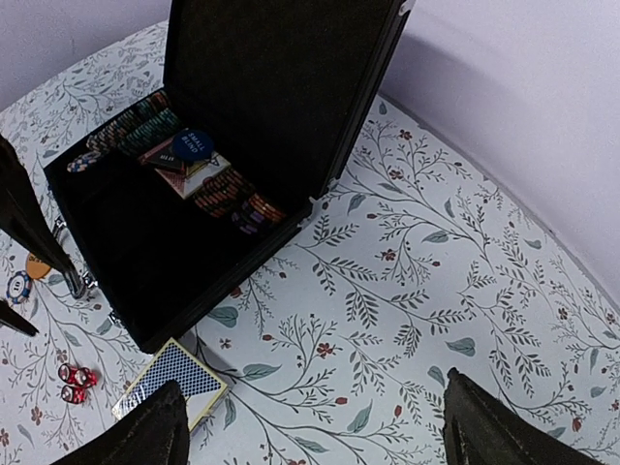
<question>How far from the camera would you say the spot at pixel 476,153 is?</question>
<answer>40.5 centimeters</answer>
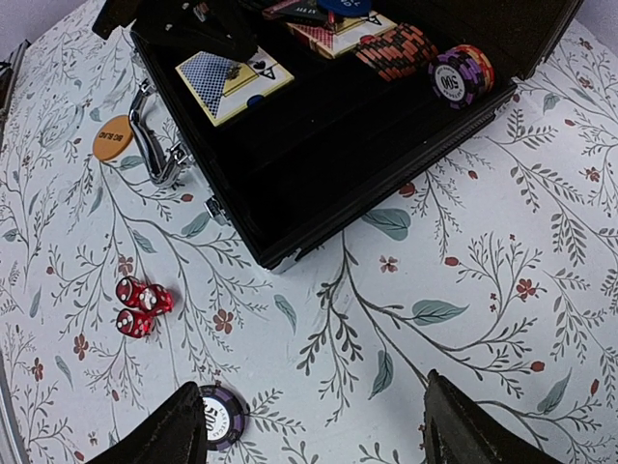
<question>How far from the camera would you say the spot at pixel 323,361 is?</question>
<answer>17.1 centimeters</answer>
